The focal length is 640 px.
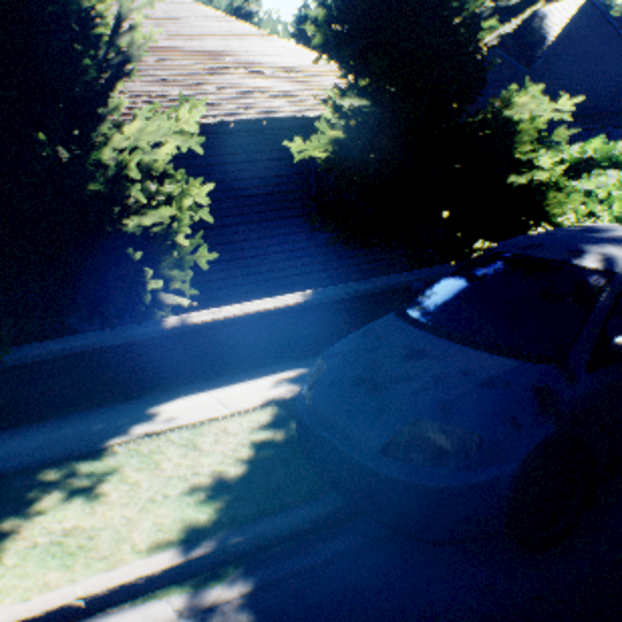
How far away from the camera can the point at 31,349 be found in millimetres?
6971

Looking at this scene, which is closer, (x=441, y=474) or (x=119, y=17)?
(x=441, y=474)

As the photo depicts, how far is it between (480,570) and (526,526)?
1.26 feet

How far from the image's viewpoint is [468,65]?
10.2m

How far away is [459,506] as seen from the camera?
4071 mm

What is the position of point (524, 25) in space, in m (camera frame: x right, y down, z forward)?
(13.86, -18.70, 40.33)

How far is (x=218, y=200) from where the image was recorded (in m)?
11.9

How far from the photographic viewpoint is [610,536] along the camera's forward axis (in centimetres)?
450

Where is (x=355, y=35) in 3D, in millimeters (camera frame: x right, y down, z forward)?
(735, -4611, 10182)

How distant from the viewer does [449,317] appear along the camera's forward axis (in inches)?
208

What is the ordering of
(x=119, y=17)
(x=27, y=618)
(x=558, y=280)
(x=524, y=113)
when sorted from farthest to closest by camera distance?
(x=524, y=113) > (x=119, y=17) > (x=558, y=280) > (x=27, y=618)

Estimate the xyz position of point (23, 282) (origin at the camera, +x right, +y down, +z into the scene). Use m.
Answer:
(-3.56, -0.38, 7.77)

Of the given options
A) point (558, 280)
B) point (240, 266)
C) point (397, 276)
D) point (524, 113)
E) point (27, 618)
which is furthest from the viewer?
point (240, 266)

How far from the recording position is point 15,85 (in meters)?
6.54

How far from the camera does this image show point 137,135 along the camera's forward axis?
769 cm

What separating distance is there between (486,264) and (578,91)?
38.4 meters

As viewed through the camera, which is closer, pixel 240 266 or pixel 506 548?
pixel 506 548

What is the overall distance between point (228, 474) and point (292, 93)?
928 cm

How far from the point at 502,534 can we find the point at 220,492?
6.61ft

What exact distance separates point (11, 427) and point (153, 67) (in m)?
8.08

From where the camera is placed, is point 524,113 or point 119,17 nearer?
point 119,17

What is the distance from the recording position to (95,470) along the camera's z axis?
568 cm

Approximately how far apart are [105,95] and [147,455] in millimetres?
4744
